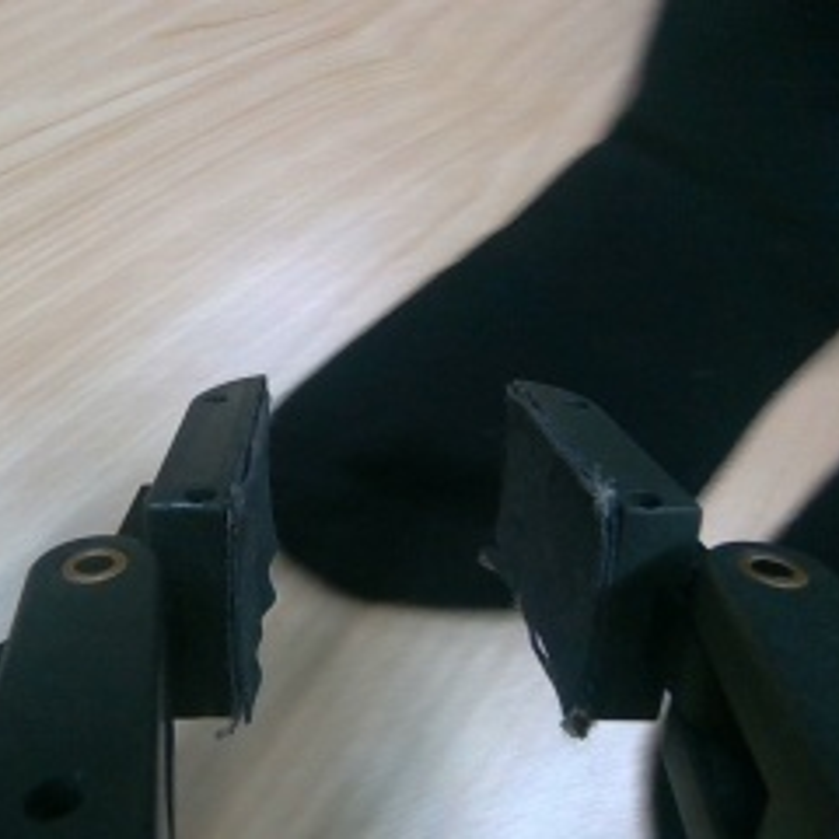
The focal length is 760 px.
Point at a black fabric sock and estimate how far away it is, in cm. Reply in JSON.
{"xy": [690, 260], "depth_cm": 20.1}
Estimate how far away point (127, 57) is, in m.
0.210
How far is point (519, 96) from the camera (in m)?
0.225
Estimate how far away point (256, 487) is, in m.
0.088
